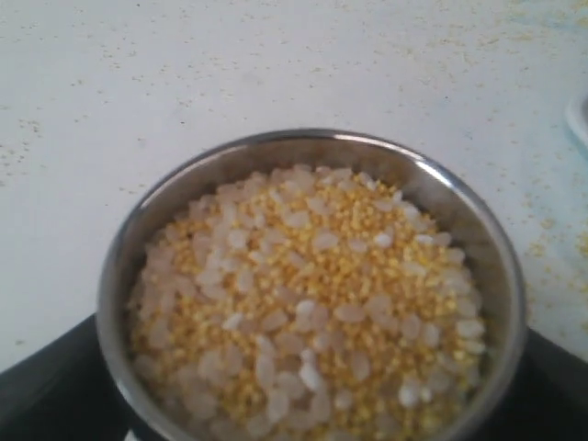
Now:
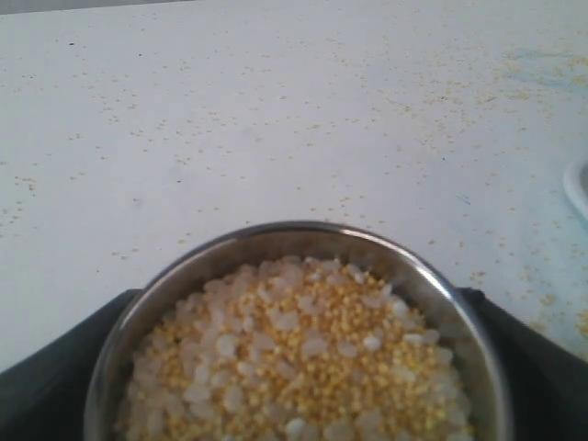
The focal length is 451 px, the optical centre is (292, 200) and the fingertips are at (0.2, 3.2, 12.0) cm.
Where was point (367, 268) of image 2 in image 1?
[379, 177]
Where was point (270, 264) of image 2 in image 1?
[282, 171]
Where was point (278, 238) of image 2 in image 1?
[290, 147]
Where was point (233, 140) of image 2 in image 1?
[235, 83]
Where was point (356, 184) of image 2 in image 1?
[359, 122]
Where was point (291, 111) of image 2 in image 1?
[293, 55]
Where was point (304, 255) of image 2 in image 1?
[316, 165]
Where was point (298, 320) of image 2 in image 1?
[309, 219]
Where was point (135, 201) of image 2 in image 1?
[140, 141]
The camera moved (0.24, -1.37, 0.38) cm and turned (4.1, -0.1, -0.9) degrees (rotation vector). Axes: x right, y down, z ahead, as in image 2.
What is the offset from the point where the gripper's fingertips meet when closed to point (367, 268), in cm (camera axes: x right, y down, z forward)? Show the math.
In image 1: (379, 177)
Lens distortion: small
Corrected for the turn = (379, 177) rotated by (-4.1, 0.1, 0.9) degrees = (380, 211)
Disparity in y = 211 - 268 = -57 px
Pixels from centre = 211 - 200 = 11 px
Depth = (focal length * move down - pixels from centre * move ahead) / disparity = (451 * (-1.37) - 11 * 0.38) / (-57) = (-617.87 - 4.18) / (-57) = -622.05 / (-57) = 10.9 cm
Right of the camera = (x - centre x) * depth / focal length = (367 - 292) * 10.9 / 451 = 1.8 cm
Down from the camera = (y - centre y) * depth / focal length = (268 - 200) * 10.9 / 451 = 1.6 cm
Offset = (right, down, depth) - fingertips = (1.8, 1.6, 10.9) - (0.2, 3.2, 12.0) = (1.6, -1.6, -1.1) cm
Is that point where the fingertips would close? no
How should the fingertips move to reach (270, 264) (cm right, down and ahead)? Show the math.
In image 1: (282, 171)
Lens distortion: small
Corrected for the turn = (282, 171) rotated by (-4.1, 0.1, 0.9) degrees = (283, 203)
Disparity in y = 203 - 264 = -61 px
Pixels from centre = 203 - 200 = 3 px
Depth = (focal length * move down - pixels from centre * move ahead) / disparity = (451 * (-1.37) - 3 * 0.38) / (-61) = (-617.87 - 1.14) / (-61) = -619.01 / (-61) = 10.1 cm
Right of the camera = (x - centre x) * depth / focal length = (270 - 292) * 10.1 / 451 = -0.5 cm
Down from the camera = (y - centre y) * depth / focal length = (264 - 200) * 10.1 / 451 = 1.4 cm
Offset = (right, down, depth) - fingertips = (-0.5, 1.4, 10.1) - (0.2, 3.2, 12.0) = (-0.7, -1.8, -1.9) cm
Is that point where the fingertips would close? no
